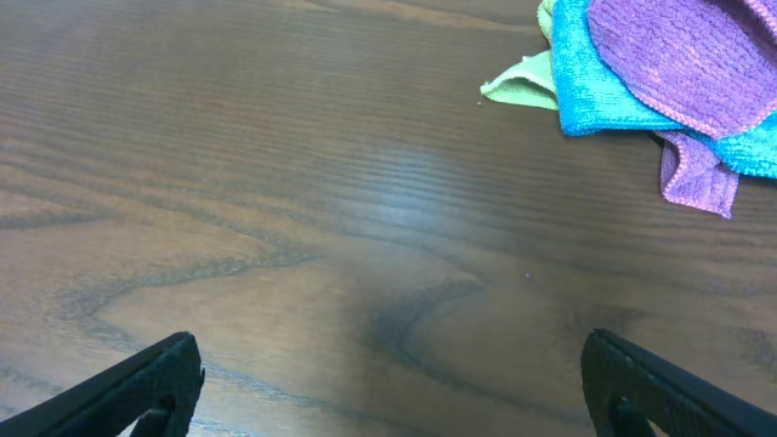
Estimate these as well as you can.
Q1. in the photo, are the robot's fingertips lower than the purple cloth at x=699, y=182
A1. yes

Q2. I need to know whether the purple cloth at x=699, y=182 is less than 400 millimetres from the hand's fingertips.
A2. yes

